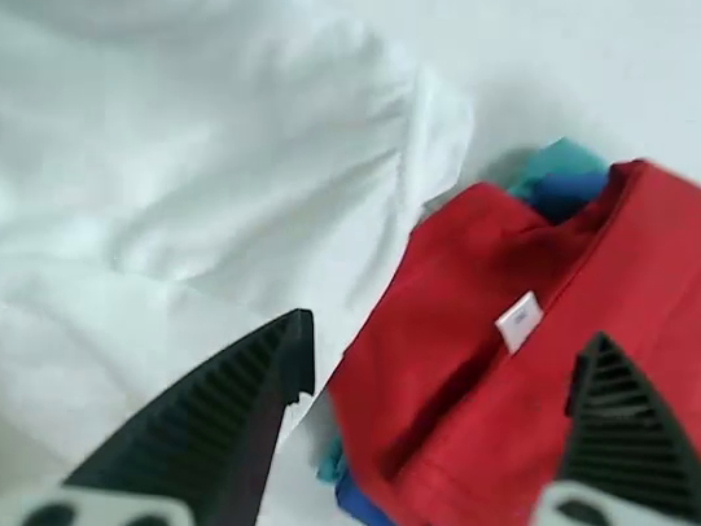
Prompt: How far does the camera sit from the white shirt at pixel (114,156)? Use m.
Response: 0.22m

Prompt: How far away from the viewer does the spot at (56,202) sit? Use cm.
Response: 22cm

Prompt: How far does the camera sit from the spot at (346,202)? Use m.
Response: 0.24m

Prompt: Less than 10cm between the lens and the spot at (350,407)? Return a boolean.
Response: false

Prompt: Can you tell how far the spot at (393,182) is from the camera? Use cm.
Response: 24cm

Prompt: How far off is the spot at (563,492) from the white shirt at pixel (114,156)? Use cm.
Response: 20cm

